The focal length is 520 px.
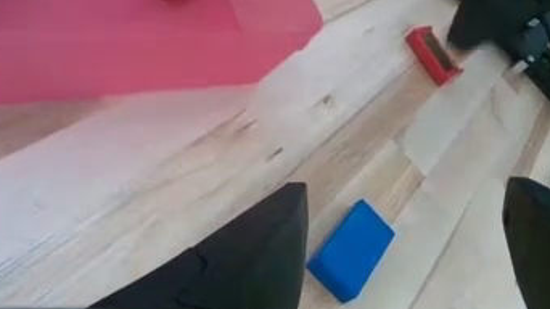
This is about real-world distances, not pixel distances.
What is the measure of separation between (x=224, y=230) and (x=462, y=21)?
0.256 metres

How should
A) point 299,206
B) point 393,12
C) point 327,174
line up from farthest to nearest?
point 393,12 → point 327,174 → point 299,206

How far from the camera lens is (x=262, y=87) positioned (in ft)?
1.288

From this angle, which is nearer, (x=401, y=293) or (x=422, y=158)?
(x=401, y=293)

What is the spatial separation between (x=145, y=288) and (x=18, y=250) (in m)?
0.226

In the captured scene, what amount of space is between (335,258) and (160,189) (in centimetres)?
11.2

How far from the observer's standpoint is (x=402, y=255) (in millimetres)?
378

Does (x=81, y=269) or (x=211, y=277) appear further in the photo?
(x=81, y=269)

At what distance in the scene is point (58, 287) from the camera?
0.880 feet

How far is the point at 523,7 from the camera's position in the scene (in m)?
0.276

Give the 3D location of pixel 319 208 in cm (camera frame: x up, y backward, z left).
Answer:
(-3.7, -36.3, -3.2)

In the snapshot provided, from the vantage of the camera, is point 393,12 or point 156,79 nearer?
point 156,79

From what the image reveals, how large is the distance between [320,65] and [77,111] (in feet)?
0.654

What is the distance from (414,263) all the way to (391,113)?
13.7 centimetres

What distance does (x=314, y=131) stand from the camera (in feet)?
1.299

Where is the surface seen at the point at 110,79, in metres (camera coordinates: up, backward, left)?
(0.042, -0.303, 0.089)

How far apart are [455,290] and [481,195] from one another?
111 millimetres

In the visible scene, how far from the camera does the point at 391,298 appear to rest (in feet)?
1.162

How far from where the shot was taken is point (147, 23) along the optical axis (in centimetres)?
35.7

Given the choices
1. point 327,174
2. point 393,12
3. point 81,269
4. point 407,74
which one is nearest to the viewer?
point 81,269

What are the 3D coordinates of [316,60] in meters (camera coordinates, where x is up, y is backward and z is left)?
(0.080, -0.438, -0.036)

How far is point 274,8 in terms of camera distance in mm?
369

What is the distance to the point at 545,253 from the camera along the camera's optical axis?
81 mm
